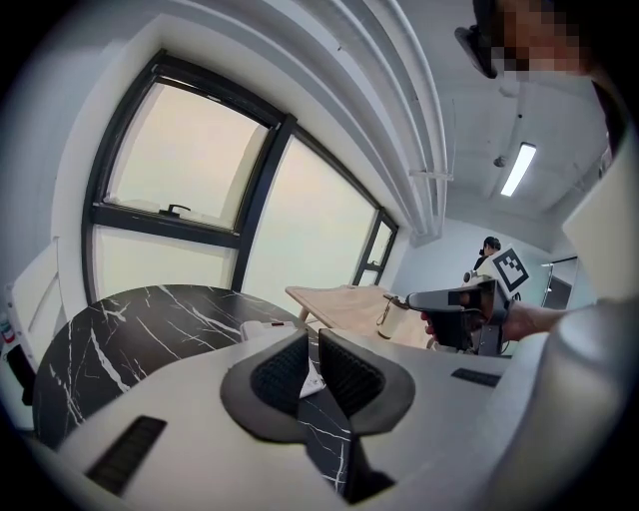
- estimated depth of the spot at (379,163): 1.183 meters
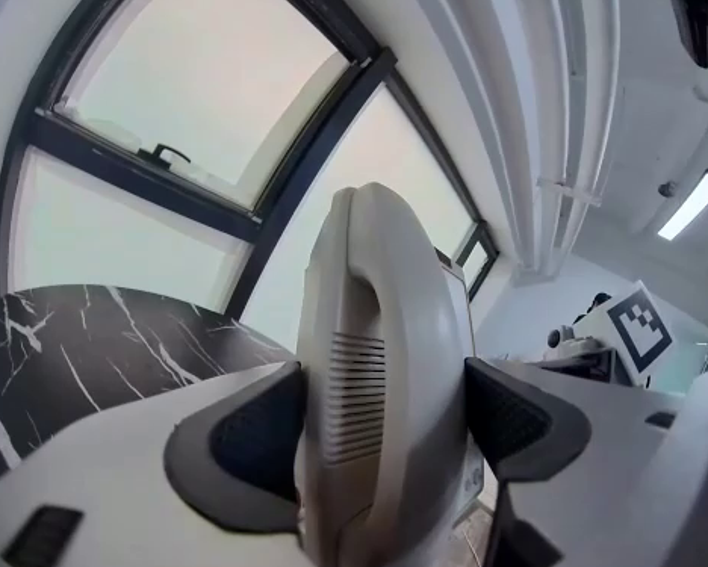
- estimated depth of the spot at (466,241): 1.873 meters
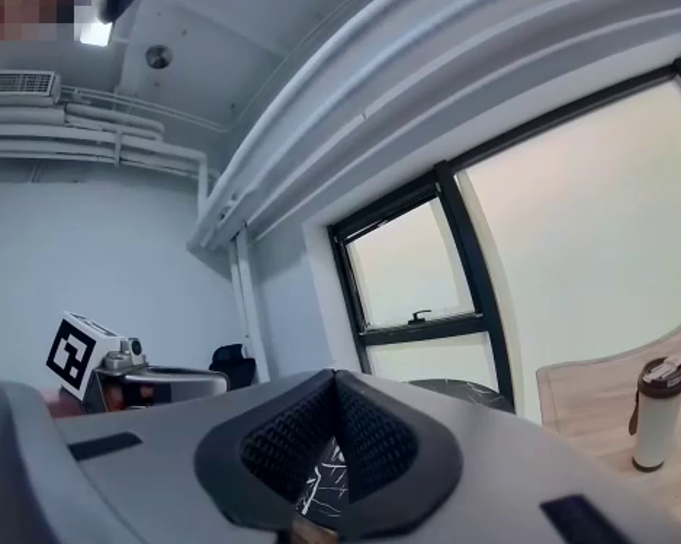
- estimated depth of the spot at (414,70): 0.671 meters
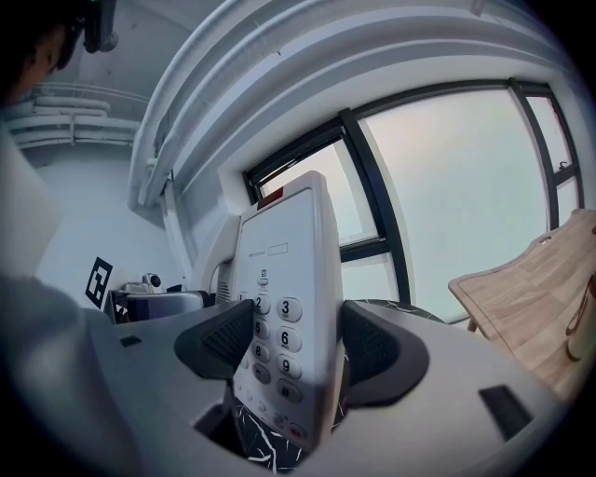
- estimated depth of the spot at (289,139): 0.889 meters
